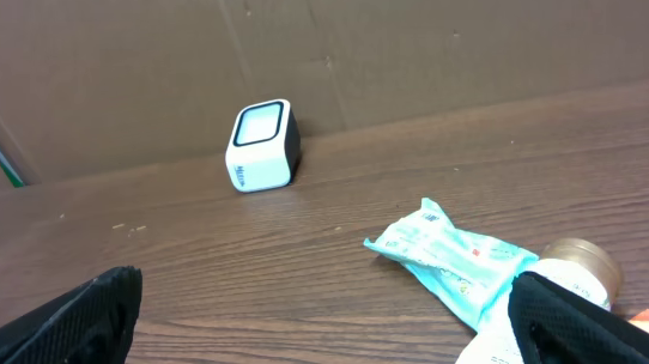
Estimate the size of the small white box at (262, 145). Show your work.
Real size ≈ 10.8 cm
Endpoints: (226, 153), (299, 138)
Size in the image = sqrt((299 - 226)^2 + (153 - 138)^2) = 75 px
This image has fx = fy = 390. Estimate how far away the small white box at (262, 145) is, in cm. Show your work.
Depth = focal length * real size / size in the image = 390 * 10.8 / 75 = 56.2 cm
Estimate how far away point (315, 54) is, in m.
0.614
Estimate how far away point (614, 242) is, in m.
0.305
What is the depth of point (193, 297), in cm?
38.8
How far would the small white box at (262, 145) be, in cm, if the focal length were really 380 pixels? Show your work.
Depth = focal length * real size / size in the image = 380 * 10.8 / 75 = 54.7 cm
